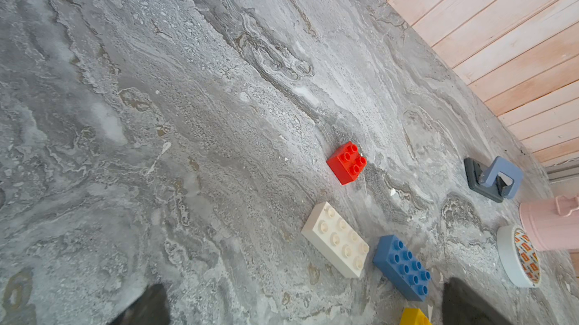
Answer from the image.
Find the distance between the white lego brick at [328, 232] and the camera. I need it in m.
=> 0.249 m
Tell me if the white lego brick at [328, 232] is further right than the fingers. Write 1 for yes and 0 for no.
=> 1
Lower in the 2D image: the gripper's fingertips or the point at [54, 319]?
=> the point at [54, 319]
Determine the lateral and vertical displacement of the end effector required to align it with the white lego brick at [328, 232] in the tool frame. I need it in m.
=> right: 0.020 m and down: 0.098 m
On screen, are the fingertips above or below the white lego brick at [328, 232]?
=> below
